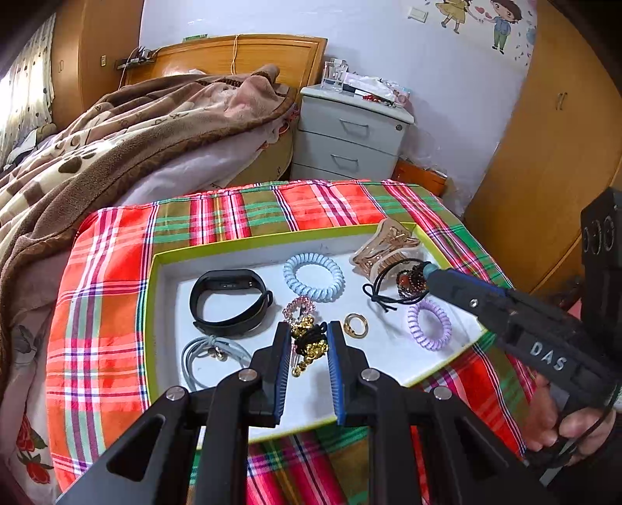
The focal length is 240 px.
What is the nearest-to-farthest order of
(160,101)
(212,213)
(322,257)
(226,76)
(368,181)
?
(322,257)
(212,213)
(368,181)
(160,101)
(226,76)

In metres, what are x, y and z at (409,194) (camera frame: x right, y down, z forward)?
(0.176, -0.125, 0.370)

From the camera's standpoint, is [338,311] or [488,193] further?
[488,193]

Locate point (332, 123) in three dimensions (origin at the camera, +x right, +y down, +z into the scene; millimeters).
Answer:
(86, -501, 722)

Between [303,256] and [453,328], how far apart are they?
0.169m

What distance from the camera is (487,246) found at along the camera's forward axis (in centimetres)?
92.6

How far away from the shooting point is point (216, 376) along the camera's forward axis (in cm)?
14.6

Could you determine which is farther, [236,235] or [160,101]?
[160,101]

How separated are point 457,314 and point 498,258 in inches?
36.31

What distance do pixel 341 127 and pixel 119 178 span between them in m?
0.702

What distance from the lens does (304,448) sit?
0.124 meters

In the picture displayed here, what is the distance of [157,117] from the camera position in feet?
1.951

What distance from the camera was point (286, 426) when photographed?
5.18 inches

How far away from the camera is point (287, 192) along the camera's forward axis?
0.999 ft

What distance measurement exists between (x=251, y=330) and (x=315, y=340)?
3.01 inches

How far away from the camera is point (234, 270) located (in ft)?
0.616

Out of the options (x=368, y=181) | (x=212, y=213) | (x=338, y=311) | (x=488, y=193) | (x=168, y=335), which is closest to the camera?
(x=168, y=335)

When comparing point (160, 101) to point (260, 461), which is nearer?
point (260, 461)

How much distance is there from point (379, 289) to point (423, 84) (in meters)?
1.236

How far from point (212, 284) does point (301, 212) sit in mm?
138

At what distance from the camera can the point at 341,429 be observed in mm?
136

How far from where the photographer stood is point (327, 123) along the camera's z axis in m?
0.726

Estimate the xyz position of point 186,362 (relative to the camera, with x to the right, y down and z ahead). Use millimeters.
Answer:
(-85, 67, 144)
